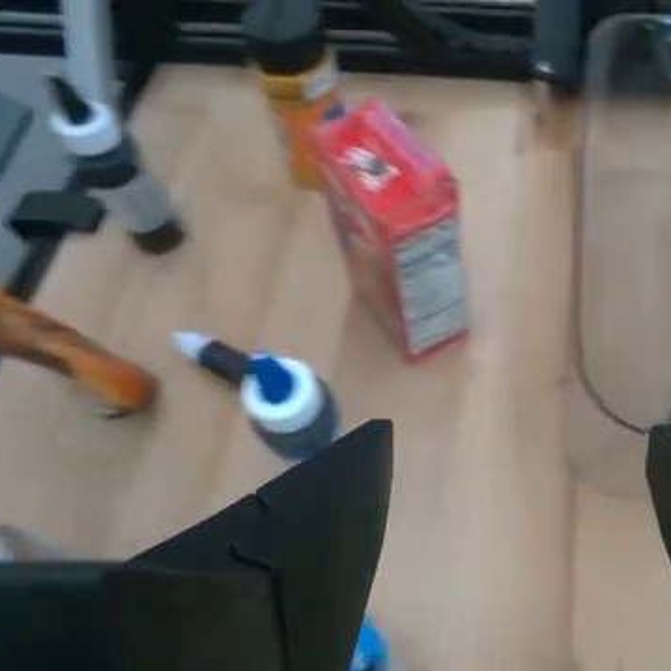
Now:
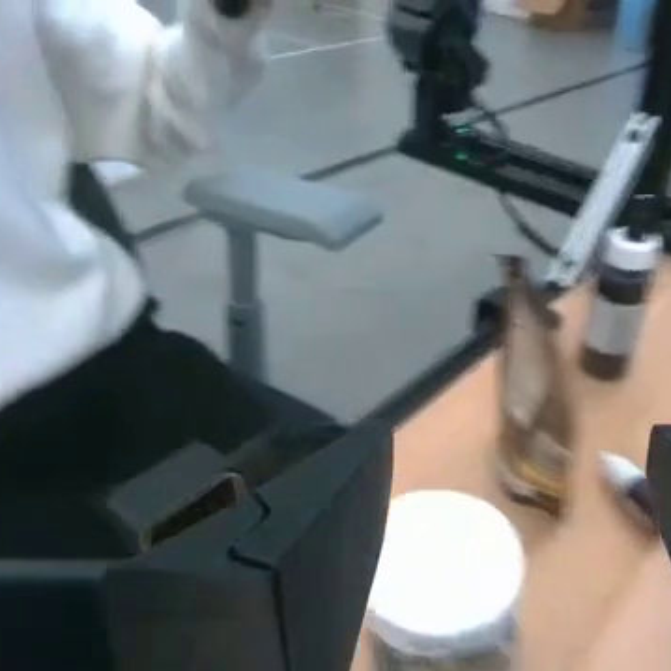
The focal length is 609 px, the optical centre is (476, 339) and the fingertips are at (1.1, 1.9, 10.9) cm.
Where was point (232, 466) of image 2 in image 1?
out of view
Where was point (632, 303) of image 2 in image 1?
[126, 183]
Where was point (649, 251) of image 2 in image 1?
[102, 129]
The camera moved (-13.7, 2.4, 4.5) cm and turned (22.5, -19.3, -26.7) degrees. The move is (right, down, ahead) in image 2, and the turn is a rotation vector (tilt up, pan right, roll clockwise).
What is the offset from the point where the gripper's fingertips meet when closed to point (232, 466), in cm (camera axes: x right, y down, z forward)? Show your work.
In image 1: out of view, so can't triangulate
Depth by eye ≈ 25.4 cm
Right of the camera = (x - centre x) × depth / focal length = (232 - 476) × 25.4 / 609 = -10.2 cm
Down from the camera = (y - centre y) × depth / focal length = (466 - 339) × 25.4 / 609 = 5.3 cm
From the fingertips = (right, down, depth) - fingertips = (-10.2, 5.3, 25.4) - (1.1, 1.9, 10.9) = (-11.3, 3.4, 14.5) cm
If I closed now, would that point be between the fingertips? no
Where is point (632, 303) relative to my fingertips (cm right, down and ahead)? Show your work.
In image 1: (126, 183)
Lens distortion: small
Without the rotation = (126, 183) rotated by (-22.5, 19.3, 26.7) degrees = (406, 348)
Disparity in x = 406 - 632 = -226 px
Pixels from centre = 406 - 476 = -70 px
Depth = (focal length × move right - pixels from centre × move ahead) / disparity = (609 × (-13.7) - (-70) × 4.5) / (-226) = (-8343.3 - (-315)) / (-226) = -8028.3 / (-226) = 35.5 cm
Right of the camera = (x - centre x) × depth / focal length = (632 - 476) × 35.5 / 609 = 9.1 cm
Down from the camera = (y - centre y) × depth / focal length = (303 - 339) × 35.5 / 609 = -2.1 cm
From the fingertips = (right, down, depth) - fingertips = (9.1, -2.1, 35.5) - (1.1, 1.9, 10.9) = (8.0, -4.0, 24.6) cm
If I closed now, would that point be between the fingertips? no
